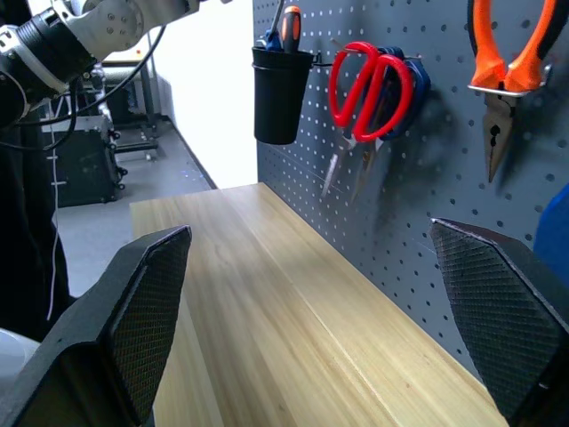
Pixel (x=198, y=278) is farther from the camera than pixel (x=391, y=93) by 16.7cm.
Pixel (x=317, y=111) is farther from the camera than the orange-handled screwdriver at (x=290, y=26) by 8.0cm.
Pixel (x=302, y=235) is farther from the camera than pixel (x=212, y=398) by 25.7cm.
Pixel (x=259, y=375) is farther from the camera than pixel (x=511, y=142) by 9.0cm.
Pixel (x=302, y=235) and pixel (x=212, y=398) are 30.9cm apart.
Straight-line distance, the orange-handled screwdriver at (x=290, y=26) to pixel (x=511, y=142): 29.0cm.
Pixel (x=198, y=278) and pixel (x=317, y=111) are 29.3cm apart.
